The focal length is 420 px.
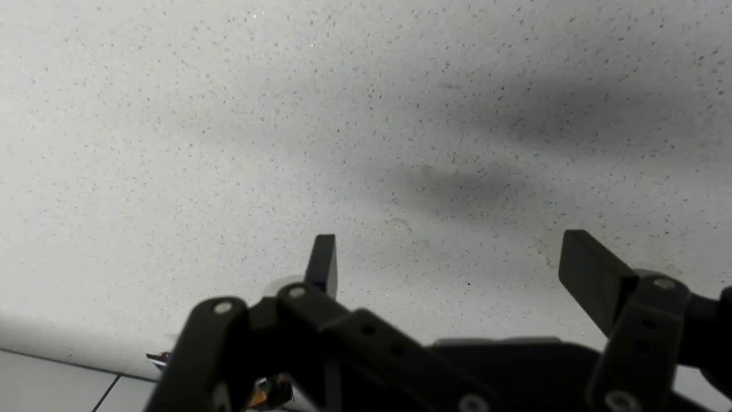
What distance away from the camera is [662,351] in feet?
0.282

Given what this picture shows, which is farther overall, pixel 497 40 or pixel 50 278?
pixel 50 278

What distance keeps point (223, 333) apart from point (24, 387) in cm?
63.3

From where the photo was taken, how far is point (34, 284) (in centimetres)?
50.3

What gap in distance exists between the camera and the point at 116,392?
55.5cm

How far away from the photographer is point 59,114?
0.377 metres

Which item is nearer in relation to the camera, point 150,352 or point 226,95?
point 226,95

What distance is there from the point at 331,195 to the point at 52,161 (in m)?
0.275

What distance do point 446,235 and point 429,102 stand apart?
124mm

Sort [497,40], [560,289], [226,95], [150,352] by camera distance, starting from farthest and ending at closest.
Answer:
[150,352], [560,289], [226,95], [497,40]

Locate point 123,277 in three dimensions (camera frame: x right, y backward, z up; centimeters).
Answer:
(-27.7, -47.5, -8.0)

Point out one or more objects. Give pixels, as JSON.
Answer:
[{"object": "packet", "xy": [270, 392]}]

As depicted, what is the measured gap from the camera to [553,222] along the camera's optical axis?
0.360 meters

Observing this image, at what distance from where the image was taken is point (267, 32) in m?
0.315

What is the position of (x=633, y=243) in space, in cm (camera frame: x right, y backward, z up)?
(22.7, -36.0, -3.1)

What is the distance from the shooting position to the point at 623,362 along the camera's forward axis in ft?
0.267

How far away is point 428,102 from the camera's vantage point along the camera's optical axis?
324 mm

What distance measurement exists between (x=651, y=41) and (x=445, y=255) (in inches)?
8.90
